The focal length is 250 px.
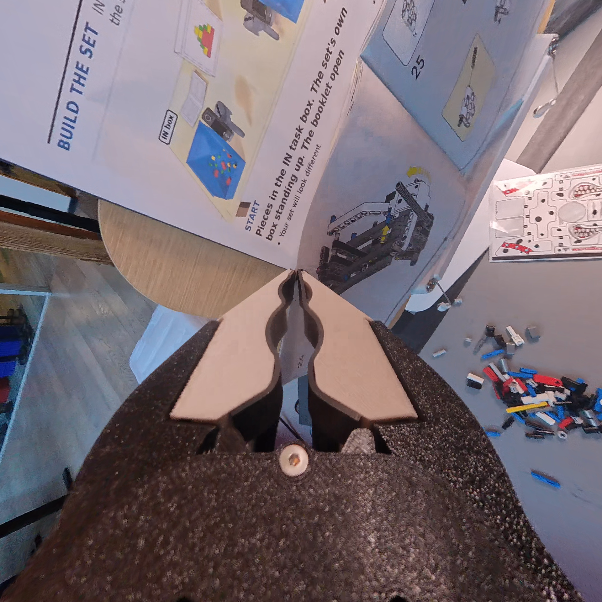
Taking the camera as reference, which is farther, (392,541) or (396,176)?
(396,176)

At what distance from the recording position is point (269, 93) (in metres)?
0.121

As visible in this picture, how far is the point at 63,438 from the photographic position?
99.98 inches

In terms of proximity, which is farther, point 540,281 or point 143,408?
point 540,281

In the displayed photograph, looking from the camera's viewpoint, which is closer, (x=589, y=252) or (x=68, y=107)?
(x=68, y=107)

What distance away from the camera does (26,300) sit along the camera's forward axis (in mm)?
3352

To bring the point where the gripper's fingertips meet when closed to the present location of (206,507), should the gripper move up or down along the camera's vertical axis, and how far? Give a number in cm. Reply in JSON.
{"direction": "down", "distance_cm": 5.2}

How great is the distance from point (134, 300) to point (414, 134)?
2.322 meters

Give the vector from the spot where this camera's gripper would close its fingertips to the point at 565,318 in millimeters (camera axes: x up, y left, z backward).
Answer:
(-35, -305, -139)

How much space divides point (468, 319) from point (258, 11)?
0.366 metres

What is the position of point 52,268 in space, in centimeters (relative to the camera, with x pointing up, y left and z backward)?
(37.7, 291.2, -296.0)

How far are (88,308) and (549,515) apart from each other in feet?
10.337

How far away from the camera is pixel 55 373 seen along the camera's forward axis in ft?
8.992

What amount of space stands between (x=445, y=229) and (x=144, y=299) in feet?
7.115

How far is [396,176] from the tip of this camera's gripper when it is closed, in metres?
0.087

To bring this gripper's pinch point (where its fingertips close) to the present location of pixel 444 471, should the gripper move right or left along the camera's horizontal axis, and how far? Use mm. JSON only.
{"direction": "right", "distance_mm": 31}

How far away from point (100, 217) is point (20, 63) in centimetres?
5.1

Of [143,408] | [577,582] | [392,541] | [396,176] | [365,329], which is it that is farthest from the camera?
[577,582]

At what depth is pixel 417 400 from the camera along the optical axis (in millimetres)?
69

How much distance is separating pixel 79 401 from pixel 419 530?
3.309m

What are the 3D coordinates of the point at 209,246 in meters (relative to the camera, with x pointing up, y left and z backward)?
(0.029, 0.049, -0.136)

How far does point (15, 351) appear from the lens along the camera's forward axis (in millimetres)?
3297

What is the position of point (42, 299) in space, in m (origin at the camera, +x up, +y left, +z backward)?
(0.017, 3.134, -3.062)

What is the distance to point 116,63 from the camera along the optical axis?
0.095 metres

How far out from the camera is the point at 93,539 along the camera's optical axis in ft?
0.139

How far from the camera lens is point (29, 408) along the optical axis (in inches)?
121.38

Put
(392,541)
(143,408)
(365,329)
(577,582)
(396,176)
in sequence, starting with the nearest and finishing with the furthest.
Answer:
1. (392,541)
2. (143,408)
3. (365,329)
4. (396,176)
5. (577,582)
